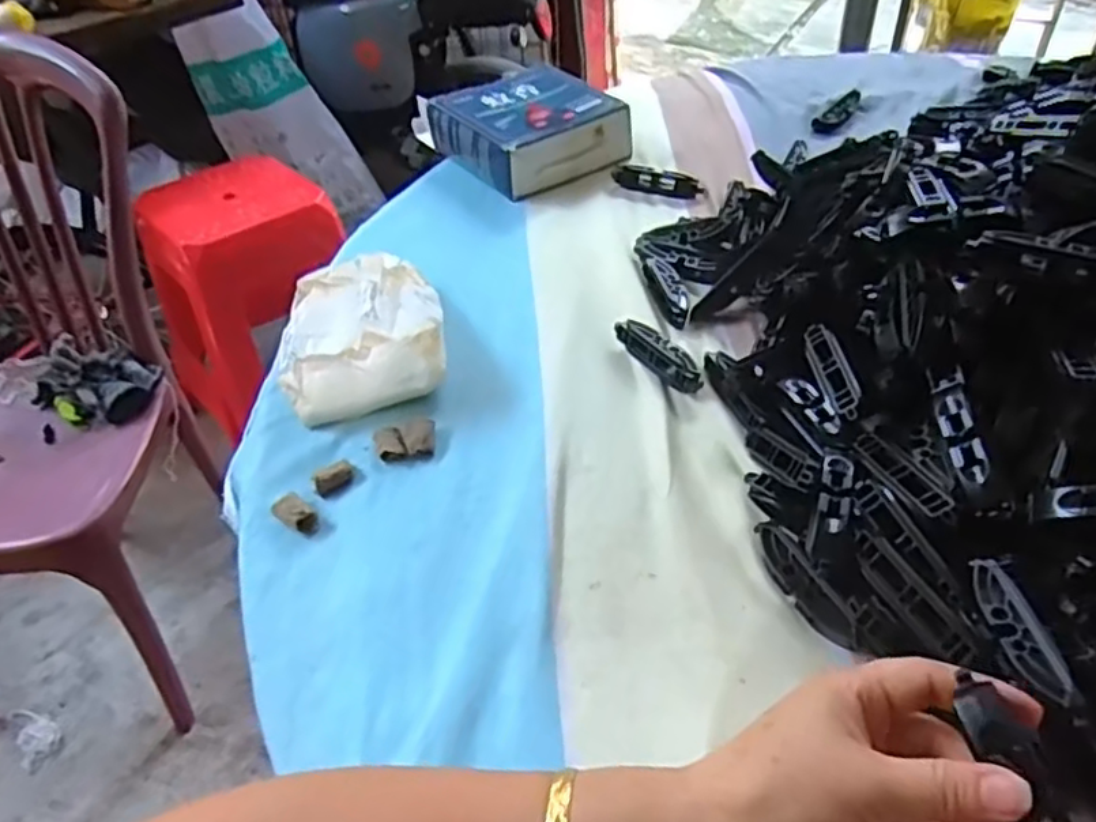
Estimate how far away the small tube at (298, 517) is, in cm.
45.3
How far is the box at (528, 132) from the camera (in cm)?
75.5
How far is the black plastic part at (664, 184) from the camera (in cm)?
71.7
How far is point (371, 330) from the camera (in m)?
0.526
